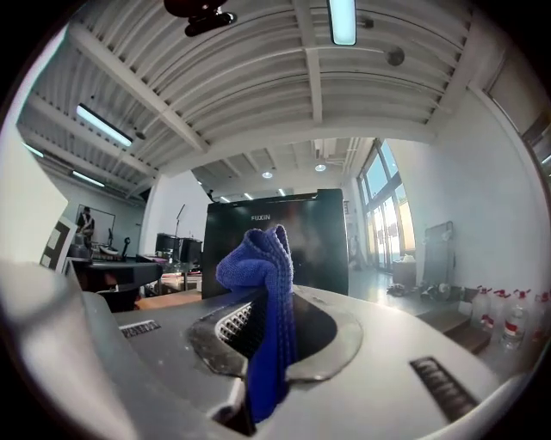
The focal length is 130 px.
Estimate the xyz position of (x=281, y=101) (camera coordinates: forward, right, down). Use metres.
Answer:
(1.331, 0.027, -1.573)

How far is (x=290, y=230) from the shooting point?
0.992 ft

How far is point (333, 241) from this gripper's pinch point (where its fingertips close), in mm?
212

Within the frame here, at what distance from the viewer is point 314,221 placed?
294 mm

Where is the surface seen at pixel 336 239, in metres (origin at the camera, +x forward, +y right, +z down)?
(0.276, 0.126, 0.038)

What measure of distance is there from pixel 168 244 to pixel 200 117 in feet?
8.95

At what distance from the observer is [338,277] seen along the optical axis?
257 mm

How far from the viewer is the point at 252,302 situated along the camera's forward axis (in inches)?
3.18

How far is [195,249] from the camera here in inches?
137.13

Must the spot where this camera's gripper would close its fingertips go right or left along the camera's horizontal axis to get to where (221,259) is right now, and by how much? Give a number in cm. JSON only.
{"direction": "left", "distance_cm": 15.7}

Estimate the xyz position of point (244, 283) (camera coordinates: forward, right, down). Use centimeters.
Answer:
(10.0, -3.0, 5.1)

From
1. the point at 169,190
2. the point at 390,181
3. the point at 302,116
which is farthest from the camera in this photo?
the point at 390,181

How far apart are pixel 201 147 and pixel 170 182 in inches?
66.49

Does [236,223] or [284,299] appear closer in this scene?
[284,299]

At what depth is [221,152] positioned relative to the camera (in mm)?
1899

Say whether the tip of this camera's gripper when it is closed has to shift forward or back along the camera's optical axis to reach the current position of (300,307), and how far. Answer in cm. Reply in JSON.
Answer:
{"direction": "back", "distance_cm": 2.3}

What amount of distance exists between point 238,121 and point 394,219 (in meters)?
4.66

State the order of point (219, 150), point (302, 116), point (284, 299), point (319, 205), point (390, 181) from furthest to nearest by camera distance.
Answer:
point (390, 181) > point (219, 150) > point (302, 116) > point (319, 205) > point (284, 299)

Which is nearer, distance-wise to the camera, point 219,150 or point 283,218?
point 283,218

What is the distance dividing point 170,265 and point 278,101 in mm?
2630

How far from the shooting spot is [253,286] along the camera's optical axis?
0.10 meters

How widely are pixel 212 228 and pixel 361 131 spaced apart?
211.0cm

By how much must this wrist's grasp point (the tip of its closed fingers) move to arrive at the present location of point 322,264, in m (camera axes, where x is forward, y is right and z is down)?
(0.164, 0.100, 0.040)

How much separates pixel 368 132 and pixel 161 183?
4.12 metres

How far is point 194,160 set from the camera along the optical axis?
6.718ft

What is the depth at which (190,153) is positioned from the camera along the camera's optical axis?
6.696ft

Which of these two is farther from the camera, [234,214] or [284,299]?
[234,214]
